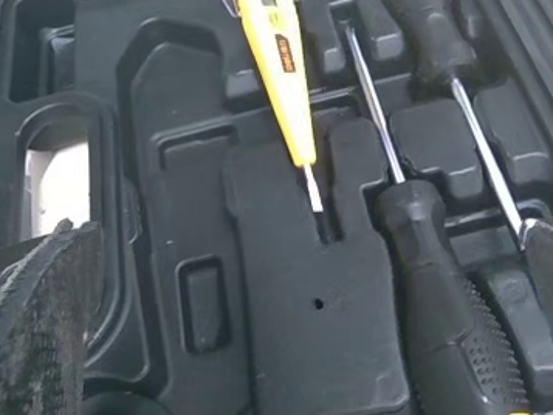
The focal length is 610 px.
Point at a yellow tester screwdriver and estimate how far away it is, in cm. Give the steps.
Position in the image: (265, 0)
Edges: (254, 57), (301, 47)
Size in the image = sqrt((301 - 254)**2 + (57 - 47)**2) = 48 px
True size ~ 1.6 cm
Distance from the camera = focal length * true size / size in the image = 610 * 1.6 / 48 = 20.3 cm
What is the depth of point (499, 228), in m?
0.17
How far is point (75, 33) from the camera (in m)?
0.24
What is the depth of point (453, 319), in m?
0.15
